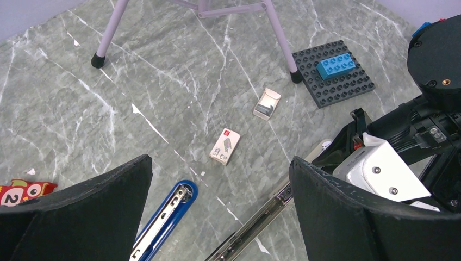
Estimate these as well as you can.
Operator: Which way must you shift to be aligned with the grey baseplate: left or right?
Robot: right
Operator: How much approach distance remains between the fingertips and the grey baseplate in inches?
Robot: 10.3
